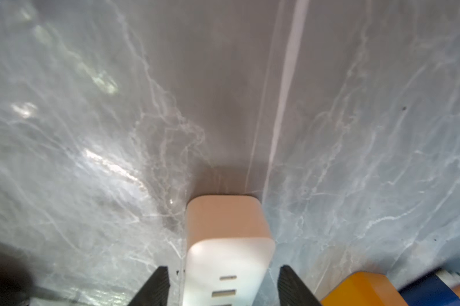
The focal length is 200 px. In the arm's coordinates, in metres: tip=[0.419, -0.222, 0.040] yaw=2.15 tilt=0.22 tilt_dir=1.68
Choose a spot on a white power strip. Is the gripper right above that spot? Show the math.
White power strip: pixel (223, 257)
Spot straight below the gripper: (225, 276)
Offset right in the picture ≈ -0.001 m
Offset up in the picture ≈ 0.019 m
Picture right, in the arm's axes = (cos(yaw), sin(yaw)) = (cos(2.15), sin(2.15)) = (-0.547, 0.837)
Picture up, in the arm's axes = (-sin(yaw), cos(yaw)) = (-0.837, -0.547)
Move = offset right × picture right + offset up × picture up = -0.001 × (-0.547, 0.837) + 0.019 × (-0.837, -0.547) = (-0.015, -0.011) m
New position = tip + move = (0.419, -0.222) + (-0.015, -0.011) = (0.404, -0.233) m
Distance to move = √((-0.015)² + (-0.011)²) = 0.019 m
Lined up (within 0.02 m)? 0.019 < 0.02, so yes
